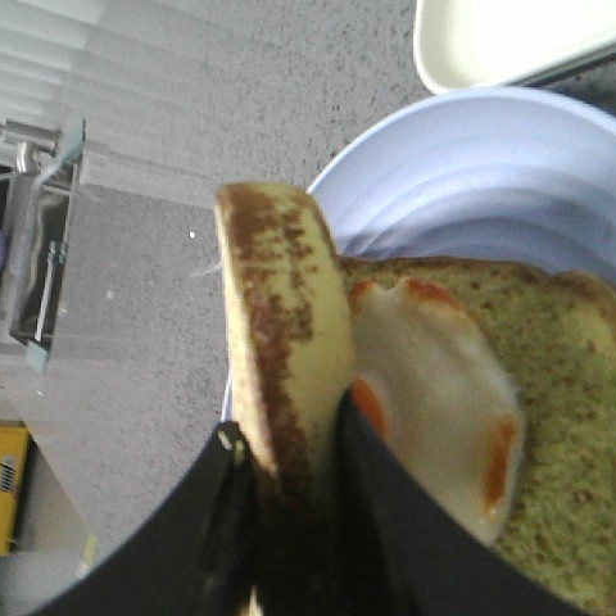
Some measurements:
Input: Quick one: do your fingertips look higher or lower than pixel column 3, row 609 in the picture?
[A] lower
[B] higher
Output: B
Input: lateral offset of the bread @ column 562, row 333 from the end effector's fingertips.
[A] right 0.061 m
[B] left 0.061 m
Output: A
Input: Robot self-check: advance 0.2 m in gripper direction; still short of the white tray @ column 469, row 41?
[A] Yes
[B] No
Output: B
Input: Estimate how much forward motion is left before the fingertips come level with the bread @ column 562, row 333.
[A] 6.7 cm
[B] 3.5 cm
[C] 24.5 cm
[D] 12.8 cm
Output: B
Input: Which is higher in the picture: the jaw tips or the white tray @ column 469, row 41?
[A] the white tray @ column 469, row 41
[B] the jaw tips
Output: A
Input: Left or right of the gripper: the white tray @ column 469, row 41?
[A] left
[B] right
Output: B
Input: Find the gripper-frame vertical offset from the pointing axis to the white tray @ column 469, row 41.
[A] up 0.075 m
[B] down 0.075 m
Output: A
